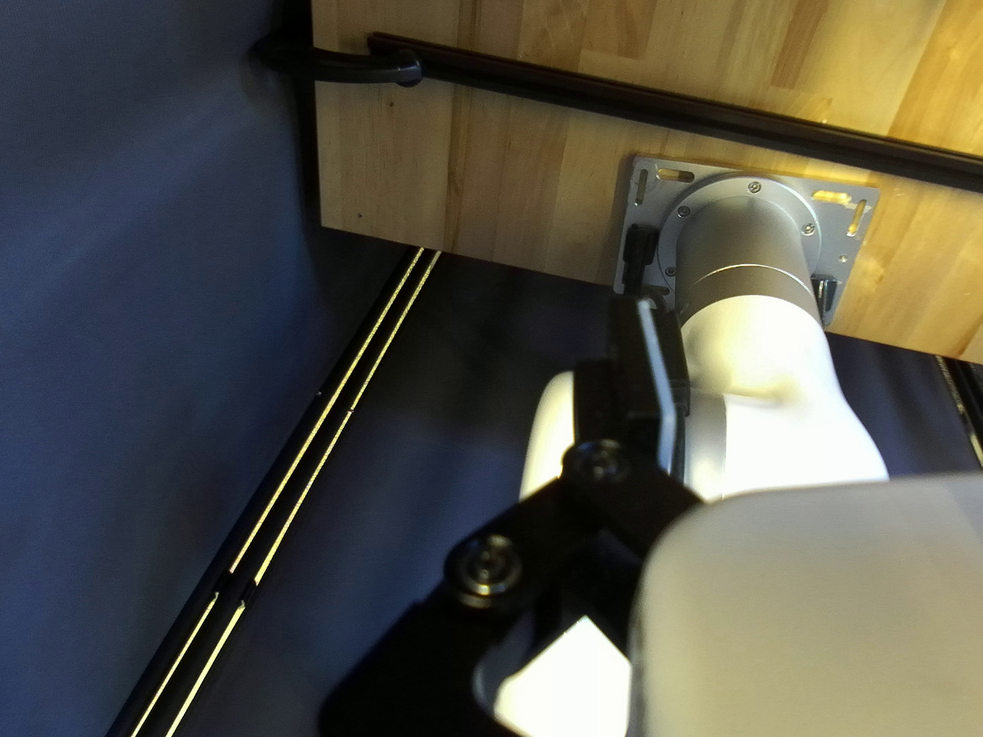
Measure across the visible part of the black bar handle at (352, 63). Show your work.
True size ~ 11.9 cm
Edges: (251, 51), (421, 72)
Size in pixels = sqrt((421 - 251)**2 + (72 - 51)**2) = 171 px
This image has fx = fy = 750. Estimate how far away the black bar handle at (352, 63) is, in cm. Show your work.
Distance from the camera = focal length * true size / size in pixels = 750 * 11.9 / 171 = 52.2 cm
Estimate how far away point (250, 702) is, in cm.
59.5
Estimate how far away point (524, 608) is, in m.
0.09
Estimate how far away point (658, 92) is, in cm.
52.7
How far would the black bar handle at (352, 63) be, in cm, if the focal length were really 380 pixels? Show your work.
Distance from the camera = focal length * true size / size in pixels = 380 * 11.9 / 171 = 26.4 cm
